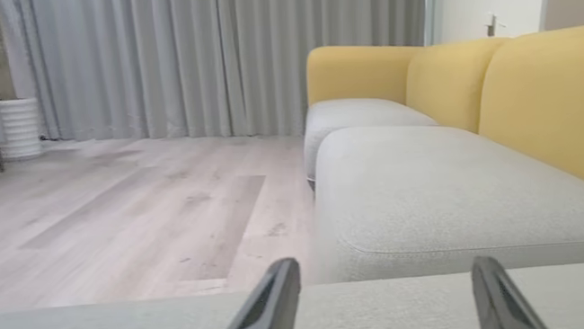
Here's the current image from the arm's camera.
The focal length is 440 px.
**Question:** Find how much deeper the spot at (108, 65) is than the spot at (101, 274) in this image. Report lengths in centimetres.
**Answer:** 232 cm.

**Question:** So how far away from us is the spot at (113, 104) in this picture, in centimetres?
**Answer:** 371 cm.

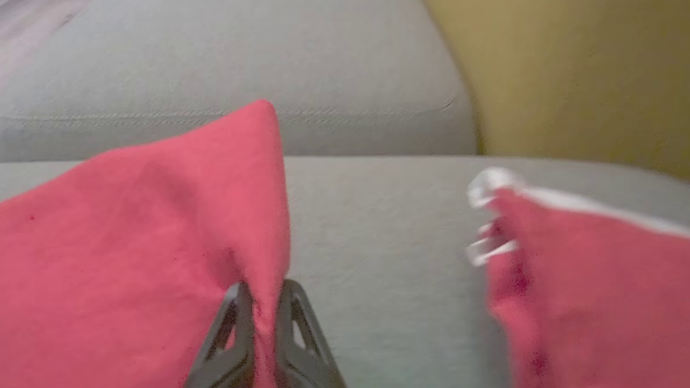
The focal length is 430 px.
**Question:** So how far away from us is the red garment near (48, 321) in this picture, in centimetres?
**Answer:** 12 cm.

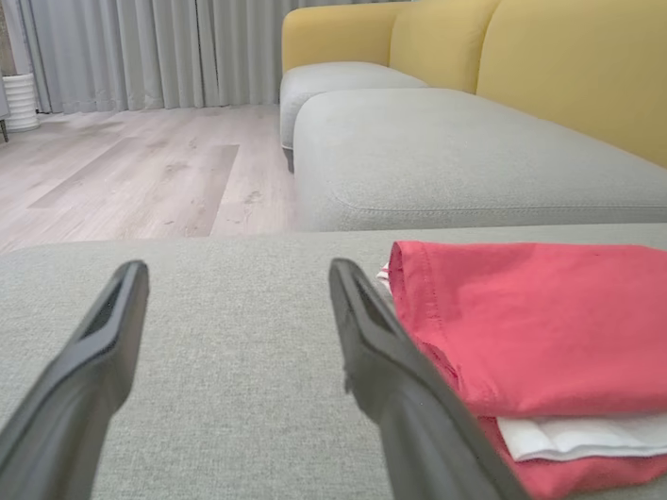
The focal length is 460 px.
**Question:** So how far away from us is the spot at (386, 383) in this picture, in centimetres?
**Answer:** 8 cm.

